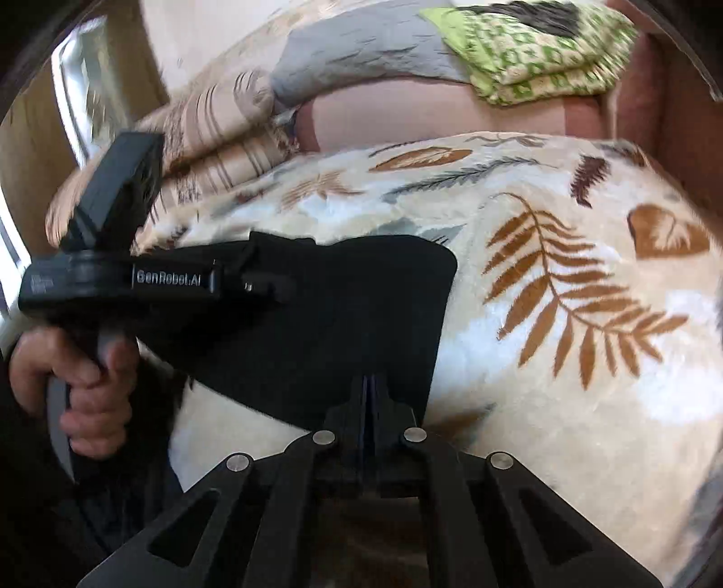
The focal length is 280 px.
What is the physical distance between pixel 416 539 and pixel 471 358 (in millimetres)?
88

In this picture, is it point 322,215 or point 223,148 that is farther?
point 223,148

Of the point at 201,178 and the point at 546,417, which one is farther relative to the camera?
the point at 201,178

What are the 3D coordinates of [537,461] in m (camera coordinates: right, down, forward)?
(0.070, 0.061, 0.087)

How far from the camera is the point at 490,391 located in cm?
11.5

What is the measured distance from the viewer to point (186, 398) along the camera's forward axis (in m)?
0.167

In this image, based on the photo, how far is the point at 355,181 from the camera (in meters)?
0.355

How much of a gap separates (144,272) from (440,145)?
49.4cm

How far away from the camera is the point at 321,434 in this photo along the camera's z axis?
0.255 ft

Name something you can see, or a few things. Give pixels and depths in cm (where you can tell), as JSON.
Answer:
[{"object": "striped pillow", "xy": [212, 131], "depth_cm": 41.5}, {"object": "grey quilted cover", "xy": [361, 59]}]

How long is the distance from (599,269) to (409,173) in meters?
0.275

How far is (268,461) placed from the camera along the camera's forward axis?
71 mm

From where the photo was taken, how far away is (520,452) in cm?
9.2

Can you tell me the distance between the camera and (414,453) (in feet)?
0.235

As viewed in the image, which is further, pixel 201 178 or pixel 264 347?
pixel 201 178

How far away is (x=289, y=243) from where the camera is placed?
0.682ft

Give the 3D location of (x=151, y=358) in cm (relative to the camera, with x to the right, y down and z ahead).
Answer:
(-21.0, 4.6, 20.7)

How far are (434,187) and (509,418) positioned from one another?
0.269 m
